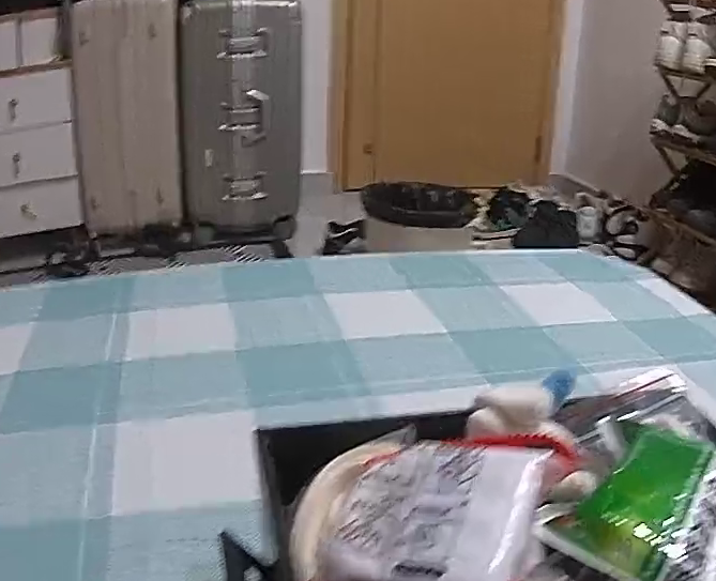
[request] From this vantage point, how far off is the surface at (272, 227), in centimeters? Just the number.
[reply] 197.7
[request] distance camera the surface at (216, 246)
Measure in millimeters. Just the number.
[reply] 1908
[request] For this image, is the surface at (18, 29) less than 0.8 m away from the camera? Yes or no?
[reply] no
